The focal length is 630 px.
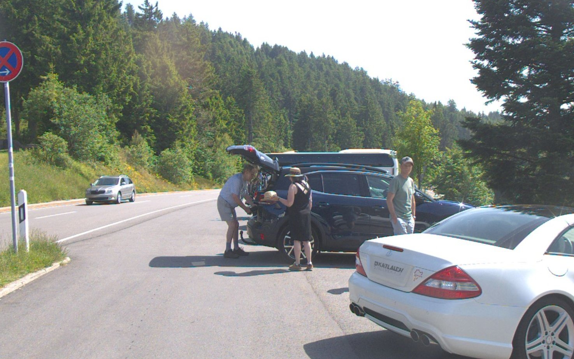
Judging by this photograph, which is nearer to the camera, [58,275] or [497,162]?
[58,275]

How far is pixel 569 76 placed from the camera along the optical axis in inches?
715

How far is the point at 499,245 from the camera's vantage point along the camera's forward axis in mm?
5172

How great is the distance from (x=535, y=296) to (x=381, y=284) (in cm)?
124

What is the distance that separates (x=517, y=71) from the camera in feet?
70.3

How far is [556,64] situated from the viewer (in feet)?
57.9

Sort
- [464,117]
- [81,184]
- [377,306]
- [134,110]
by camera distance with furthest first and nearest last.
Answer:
[134,110] > [81,184] > [464,117] > [377,306]

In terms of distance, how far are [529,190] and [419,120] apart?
7.64 m

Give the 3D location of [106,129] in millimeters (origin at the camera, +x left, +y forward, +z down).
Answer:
(16985, 58748, -4431)

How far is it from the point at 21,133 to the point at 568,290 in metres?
74.0

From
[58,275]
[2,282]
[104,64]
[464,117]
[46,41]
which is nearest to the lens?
[2,282]

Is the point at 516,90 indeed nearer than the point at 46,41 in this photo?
Yes

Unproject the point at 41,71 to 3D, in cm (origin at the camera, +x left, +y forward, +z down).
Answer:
(2241, 5679, -939)

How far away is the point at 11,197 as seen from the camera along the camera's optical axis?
110 feet

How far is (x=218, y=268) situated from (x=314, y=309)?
3.36m

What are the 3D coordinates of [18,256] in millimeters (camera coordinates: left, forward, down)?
(3934, 9144, 1070)

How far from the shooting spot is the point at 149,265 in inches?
406

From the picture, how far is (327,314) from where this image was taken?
7.06 meters

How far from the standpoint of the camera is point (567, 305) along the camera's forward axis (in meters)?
5.00

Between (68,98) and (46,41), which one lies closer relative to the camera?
(68,98)

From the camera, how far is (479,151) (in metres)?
20.0

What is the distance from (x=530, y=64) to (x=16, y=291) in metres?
15.9

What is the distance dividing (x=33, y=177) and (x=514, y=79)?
3011 centimetres
